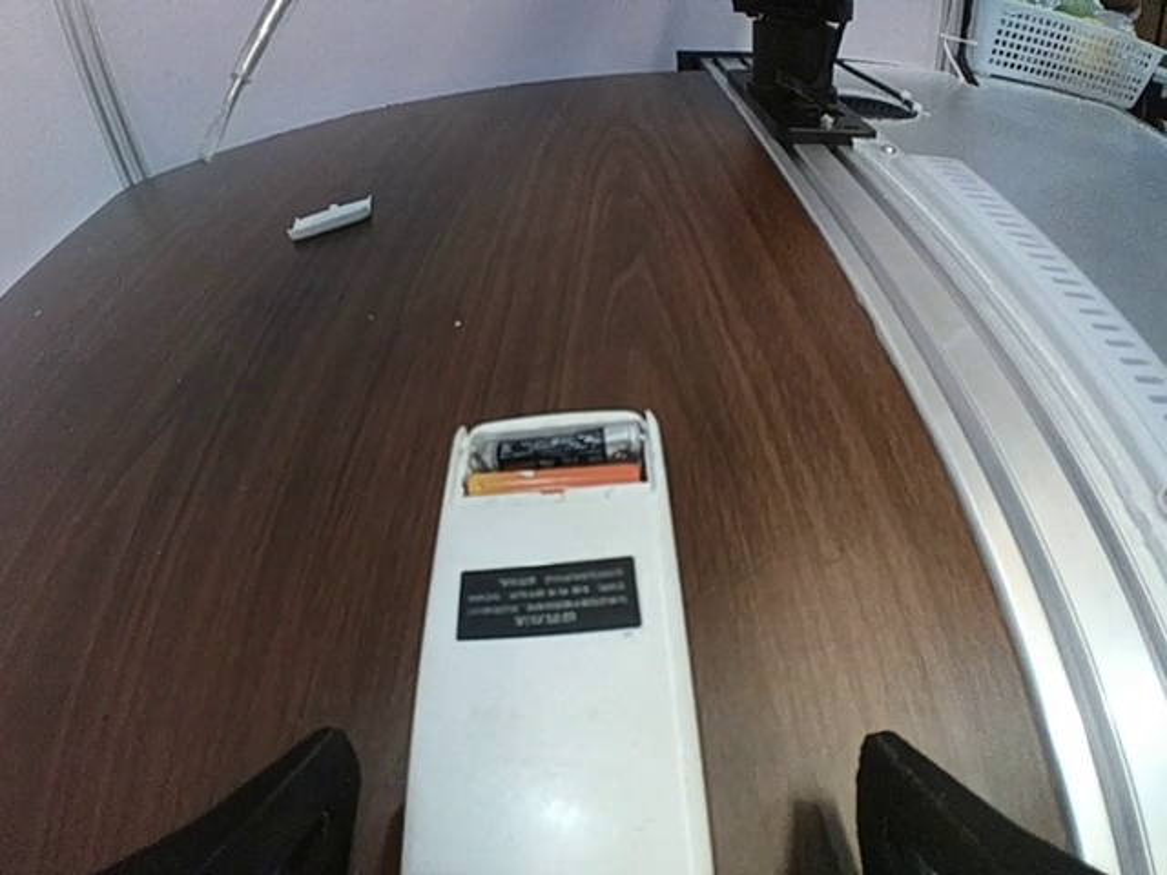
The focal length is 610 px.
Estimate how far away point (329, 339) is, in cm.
22.8
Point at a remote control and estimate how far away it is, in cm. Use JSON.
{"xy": [557, 693], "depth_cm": 10.6}
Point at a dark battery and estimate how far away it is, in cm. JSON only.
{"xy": [557, 443], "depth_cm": 15.7}
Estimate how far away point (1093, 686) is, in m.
0.105
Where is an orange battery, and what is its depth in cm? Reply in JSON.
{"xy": [551, 478], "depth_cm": 14.7}
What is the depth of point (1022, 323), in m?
0.195
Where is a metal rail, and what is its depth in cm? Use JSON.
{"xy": [1022, 458], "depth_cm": 15.4}
